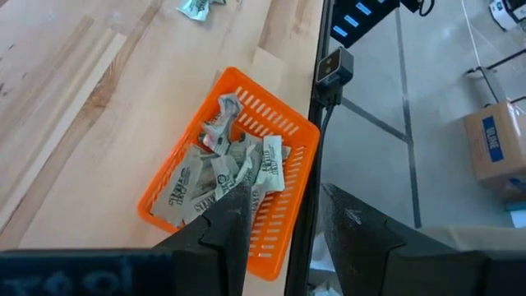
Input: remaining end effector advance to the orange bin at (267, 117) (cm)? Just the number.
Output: 16.9
